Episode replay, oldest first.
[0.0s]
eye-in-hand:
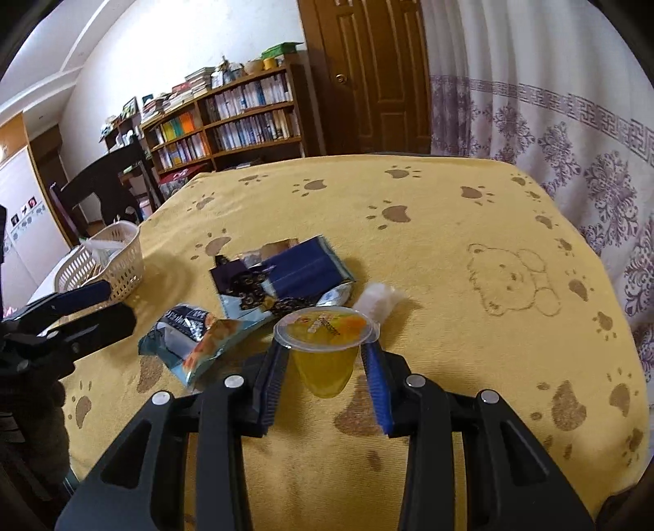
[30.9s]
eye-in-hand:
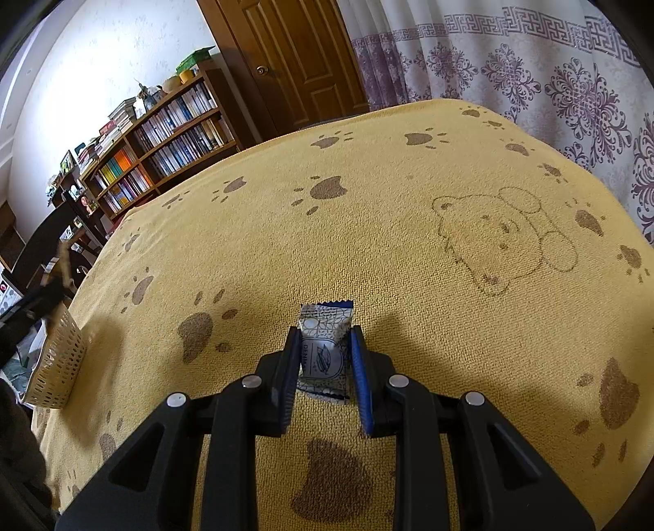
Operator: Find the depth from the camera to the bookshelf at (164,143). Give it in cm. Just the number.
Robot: 132.5
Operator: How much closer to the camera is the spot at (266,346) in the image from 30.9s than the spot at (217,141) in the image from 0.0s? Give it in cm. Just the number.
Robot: 156.3
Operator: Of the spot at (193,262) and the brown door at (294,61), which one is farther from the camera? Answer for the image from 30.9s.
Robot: brown door at (294,61)
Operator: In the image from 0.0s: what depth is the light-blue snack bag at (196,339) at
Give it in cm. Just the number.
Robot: 16.1
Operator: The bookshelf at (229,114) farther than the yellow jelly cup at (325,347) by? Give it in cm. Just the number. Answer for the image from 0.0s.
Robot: 142.3
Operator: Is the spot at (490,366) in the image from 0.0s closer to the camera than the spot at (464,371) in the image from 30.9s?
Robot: No
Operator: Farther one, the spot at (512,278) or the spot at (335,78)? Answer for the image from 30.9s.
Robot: spot at (335,78)
